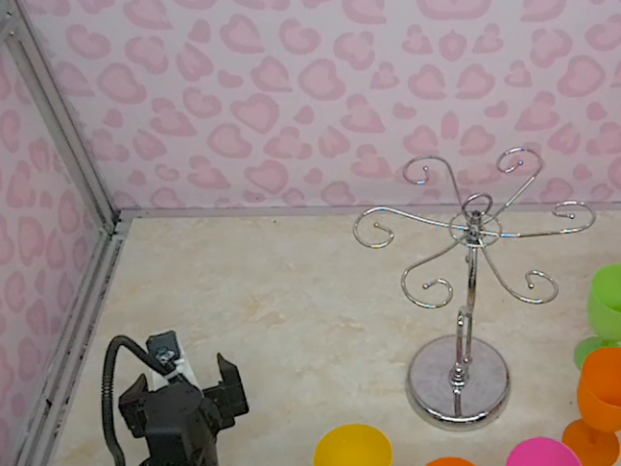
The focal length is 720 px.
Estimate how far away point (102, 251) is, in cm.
123.2
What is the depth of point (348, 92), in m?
1.09
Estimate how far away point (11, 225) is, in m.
1.00
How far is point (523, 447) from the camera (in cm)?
77.7
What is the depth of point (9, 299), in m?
0.99
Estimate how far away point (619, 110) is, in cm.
111.9
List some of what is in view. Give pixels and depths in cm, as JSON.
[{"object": "yellow plastic wine glass", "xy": [355, 464], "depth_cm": 82.6}, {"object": "chrome wine glass rack", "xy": [461, 380], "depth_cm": 99.8}]
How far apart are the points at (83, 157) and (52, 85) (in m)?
0.14
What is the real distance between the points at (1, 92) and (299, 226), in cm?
47.0
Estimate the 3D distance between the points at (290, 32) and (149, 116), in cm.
27.7
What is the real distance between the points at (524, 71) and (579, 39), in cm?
8.9
